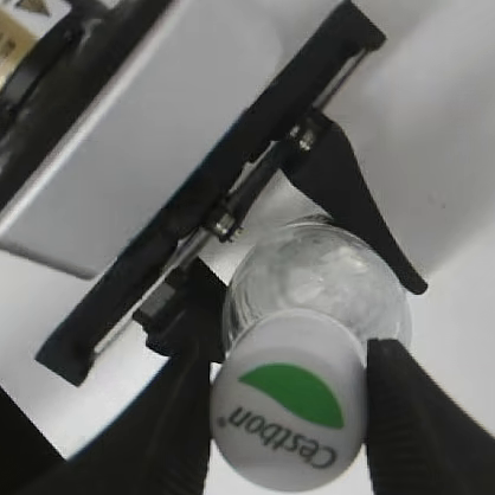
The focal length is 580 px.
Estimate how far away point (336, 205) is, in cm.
19.0
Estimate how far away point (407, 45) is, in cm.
26.3
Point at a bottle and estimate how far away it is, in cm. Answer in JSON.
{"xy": [313, 293], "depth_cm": 17.3}
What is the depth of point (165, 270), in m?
0.20
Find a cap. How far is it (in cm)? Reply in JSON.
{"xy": [289, 391], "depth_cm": 10.8}
